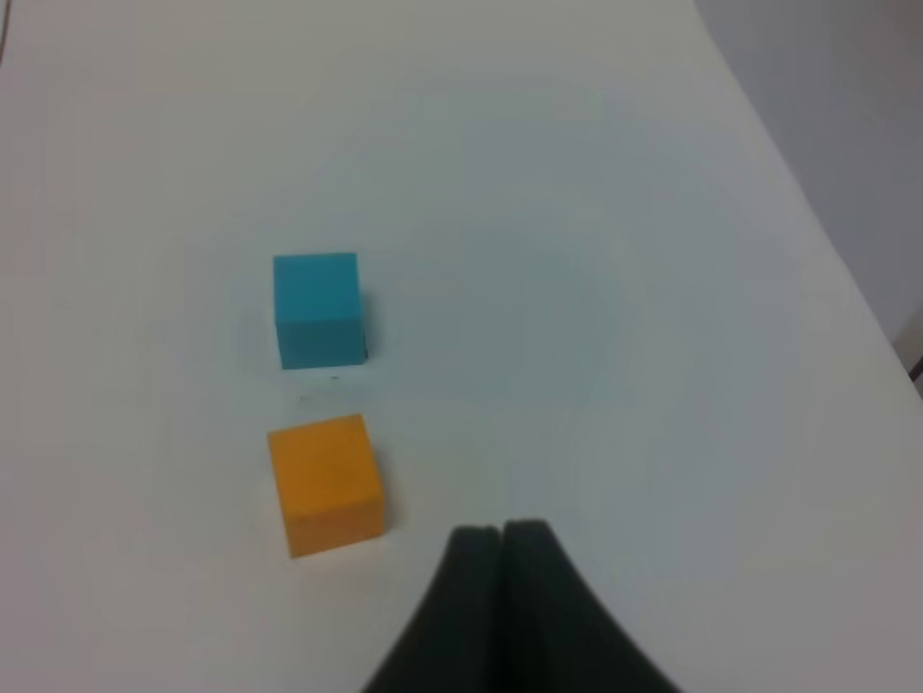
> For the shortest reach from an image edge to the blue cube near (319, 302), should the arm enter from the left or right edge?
Left
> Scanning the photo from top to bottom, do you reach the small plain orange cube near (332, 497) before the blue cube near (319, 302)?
No
